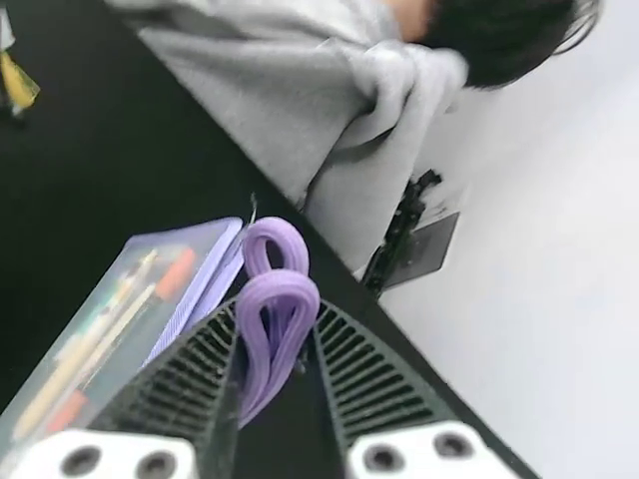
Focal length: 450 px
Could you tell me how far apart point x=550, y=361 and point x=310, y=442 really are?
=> That's roughly 491 millimetres.
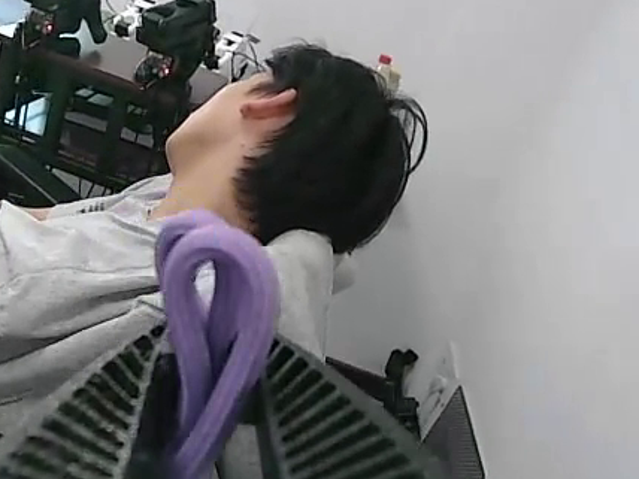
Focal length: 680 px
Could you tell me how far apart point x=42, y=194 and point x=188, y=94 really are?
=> That's roughly 324 millimetres.
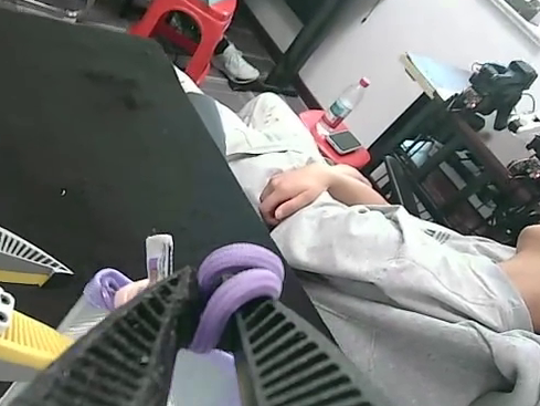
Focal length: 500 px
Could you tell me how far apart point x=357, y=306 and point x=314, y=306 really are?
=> That's roughly 58 millimetres.
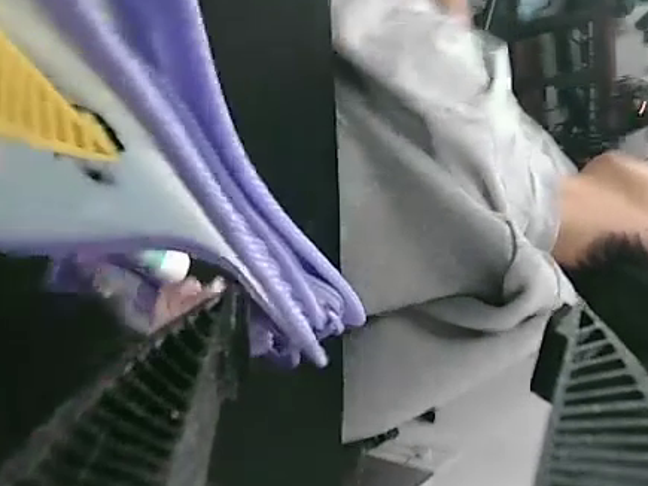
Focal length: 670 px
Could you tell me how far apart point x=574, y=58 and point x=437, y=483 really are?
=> That's roughly 891 millimetres.
